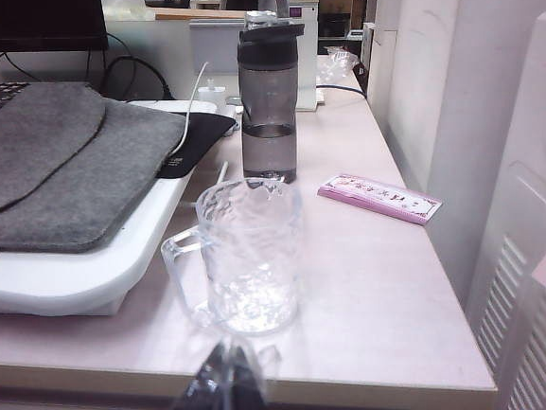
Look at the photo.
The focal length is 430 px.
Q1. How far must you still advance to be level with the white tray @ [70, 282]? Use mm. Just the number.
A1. 160

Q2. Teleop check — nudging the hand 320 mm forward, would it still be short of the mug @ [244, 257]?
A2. No

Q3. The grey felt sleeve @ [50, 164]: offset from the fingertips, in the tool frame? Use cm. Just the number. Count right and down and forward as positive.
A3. (-21, 11, 32)

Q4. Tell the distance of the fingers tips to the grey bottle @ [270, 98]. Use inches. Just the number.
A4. 17

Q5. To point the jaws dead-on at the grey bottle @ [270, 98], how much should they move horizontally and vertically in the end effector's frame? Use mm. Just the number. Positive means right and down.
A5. (8, 74)

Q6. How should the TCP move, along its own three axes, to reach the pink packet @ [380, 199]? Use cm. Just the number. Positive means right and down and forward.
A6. (14, 17, 36)

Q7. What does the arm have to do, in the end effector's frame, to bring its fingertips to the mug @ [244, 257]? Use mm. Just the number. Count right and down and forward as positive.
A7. (-8, 109, 171)

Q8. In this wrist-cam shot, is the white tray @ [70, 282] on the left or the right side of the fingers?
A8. left

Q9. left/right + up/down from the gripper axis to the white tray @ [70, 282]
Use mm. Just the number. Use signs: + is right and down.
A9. (-127, 123)

